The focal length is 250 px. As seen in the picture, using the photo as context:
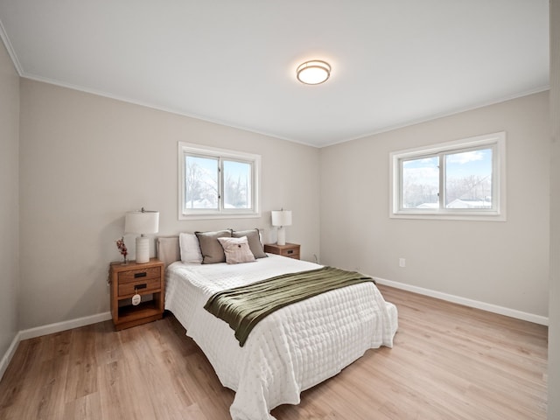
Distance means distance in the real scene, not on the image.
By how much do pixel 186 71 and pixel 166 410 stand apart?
2.63 meters

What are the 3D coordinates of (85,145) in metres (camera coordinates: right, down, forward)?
(-2.06, -0.68, 2.65)

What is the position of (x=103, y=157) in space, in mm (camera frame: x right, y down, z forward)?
(-1936, -572, 2750)

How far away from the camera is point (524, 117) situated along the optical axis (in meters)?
2.73

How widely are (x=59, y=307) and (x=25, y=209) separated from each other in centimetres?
101

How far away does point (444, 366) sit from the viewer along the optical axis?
6.46ft

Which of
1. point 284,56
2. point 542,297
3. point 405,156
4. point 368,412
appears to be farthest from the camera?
point 405,156

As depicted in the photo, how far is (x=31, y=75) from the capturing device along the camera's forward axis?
7.76 ft

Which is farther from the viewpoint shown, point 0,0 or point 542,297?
point 542,297

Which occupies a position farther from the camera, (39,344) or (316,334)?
(39,344)

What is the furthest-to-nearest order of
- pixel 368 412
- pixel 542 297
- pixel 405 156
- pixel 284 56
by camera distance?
pixel 405 156 > pixel 542 297 > pixel 284 56 > pixel 368 412

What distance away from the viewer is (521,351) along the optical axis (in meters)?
2.16

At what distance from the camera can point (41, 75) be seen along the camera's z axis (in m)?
2.38

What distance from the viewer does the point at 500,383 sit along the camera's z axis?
1.77 metres

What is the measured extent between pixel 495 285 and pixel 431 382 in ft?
6.24

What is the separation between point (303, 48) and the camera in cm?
199

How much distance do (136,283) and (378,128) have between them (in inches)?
153

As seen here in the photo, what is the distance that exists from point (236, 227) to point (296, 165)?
5.43 ft

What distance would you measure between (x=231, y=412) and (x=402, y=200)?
11.7 feet

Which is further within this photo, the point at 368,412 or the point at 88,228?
the point at 88,228

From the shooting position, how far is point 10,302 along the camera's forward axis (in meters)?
2.08

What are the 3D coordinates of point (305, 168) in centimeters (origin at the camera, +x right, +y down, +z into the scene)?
(50, -80, 480)

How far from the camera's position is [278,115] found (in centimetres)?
339
